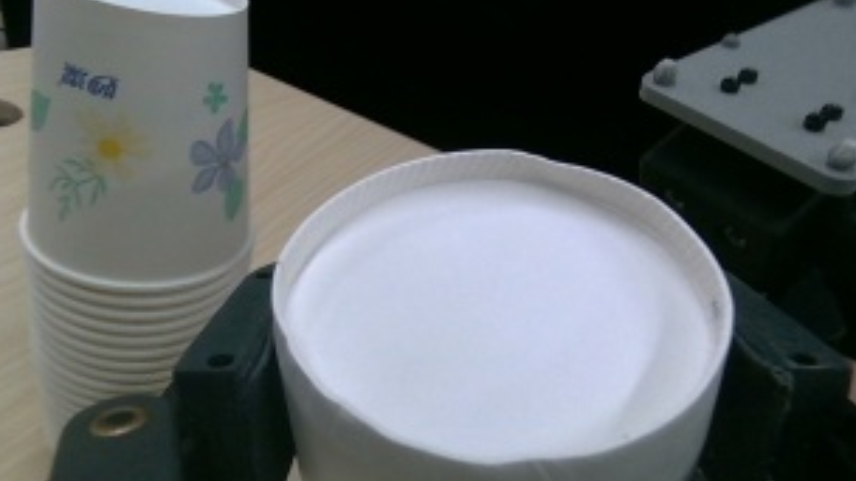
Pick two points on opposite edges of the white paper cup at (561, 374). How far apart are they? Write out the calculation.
Physical span ≈ 5.0 cm
Endpoints: (282, 374), (719, 374)
Span in the image = 719 - 282 = 437 px
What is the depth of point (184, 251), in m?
0.183
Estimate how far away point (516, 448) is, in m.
0.064
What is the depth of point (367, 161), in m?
0.525
